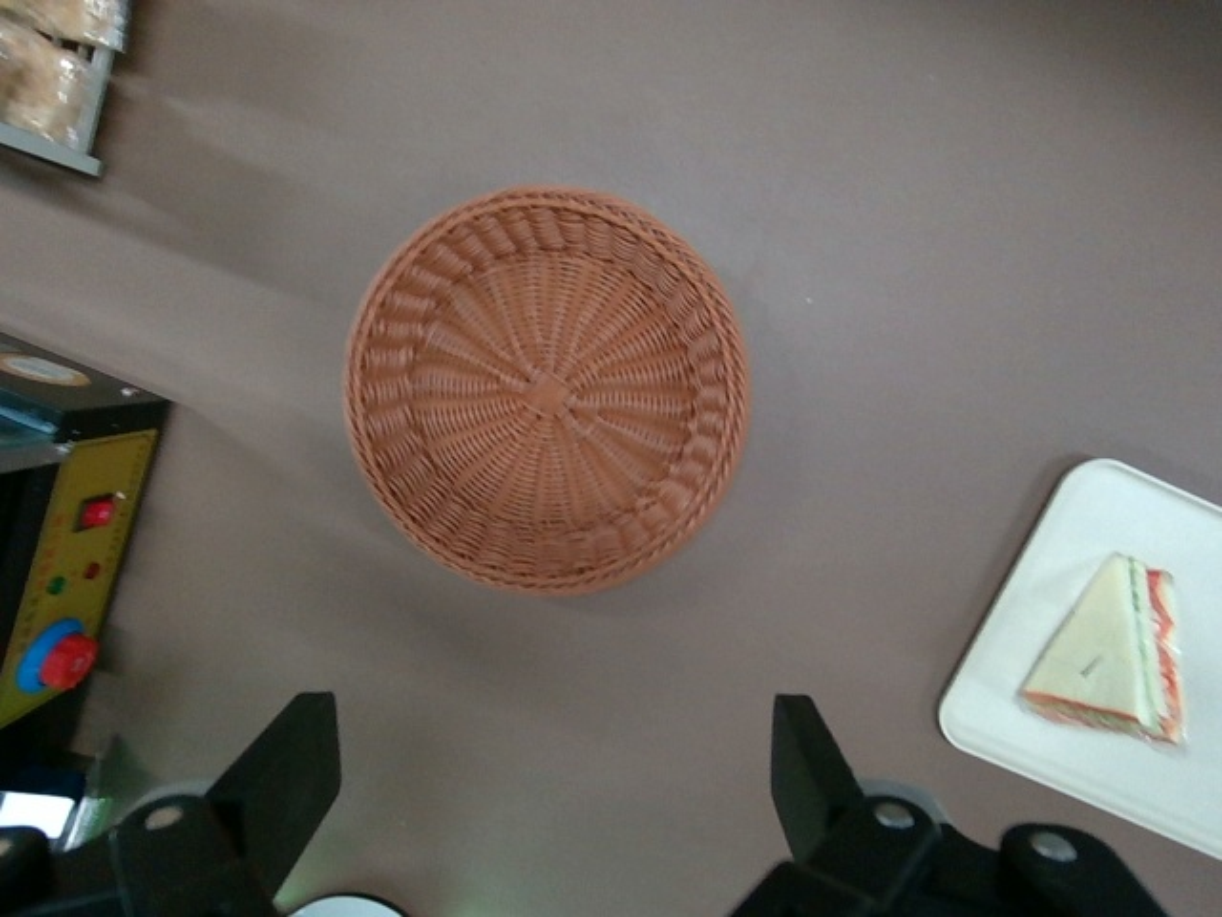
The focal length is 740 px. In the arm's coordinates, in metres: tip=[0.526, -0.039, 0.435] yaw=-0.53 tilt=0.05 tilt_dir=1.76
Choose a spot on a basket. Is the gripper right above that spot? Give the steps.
Basket: pixel (548, 392)
Where the gripper would land: (614, 464)
Gap right in the picture ≈ -0.050 m
Gap up in the picture ≈ 0.058 m
Picture right, in the arm's axes = (cos(yaw), sin(yaw)) = (cos(-0.53), sin(-0.53)) = (0.863, -0.506)
Picture up, in the arm's axes = (-sin(yaw), cos(yaw)) = (0.506, 0.863)
Move = gap right × picture right + gap up × picture up = -0.050 × (0.863, -0.506) + 0.058 × (0.506, 0.863) = (-0.014, 0.075) m
Goal = tip + move = (0.526, -0.039) + (-0.014, 0.075) = (0.512, 0.036) m
Distance to move = √((-0.014)² + 0.075²) = 0.076 m
Lined up (within 0.02 m)? 0.076 ≥ 0.02, so no
